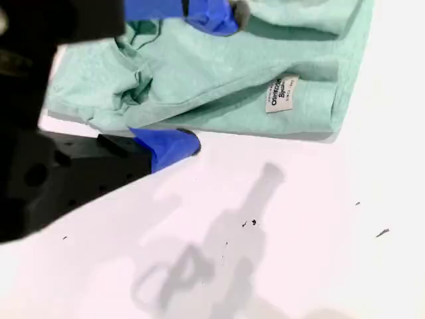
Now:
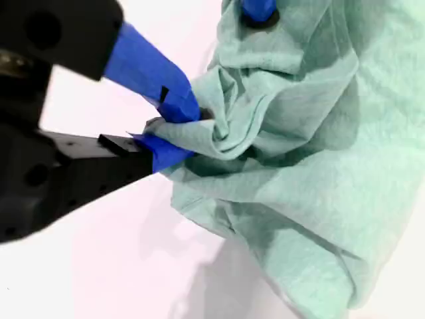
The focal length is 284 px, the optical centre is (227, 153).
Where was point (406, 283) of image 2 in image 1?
[193, 162]
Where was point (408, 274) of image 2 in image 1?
[194, 157]
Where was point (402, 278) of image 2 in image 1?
[192, 160]
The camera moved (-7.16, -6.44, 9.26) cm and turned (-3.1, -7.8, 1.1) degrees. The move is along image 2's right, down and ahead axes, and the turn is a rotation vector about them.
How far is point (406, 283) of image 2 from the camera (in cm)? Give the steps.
Same point in image 1: (193, 162)
Lens distortion: too large to triangulate
Estimated depth ≈ 12.4 cm
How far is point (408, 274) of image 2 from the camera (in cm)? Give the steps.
Same point in image 1: (194, 157)
Lens distortion: too large to triangulate
Estimated depth ≈ 12.4 cm
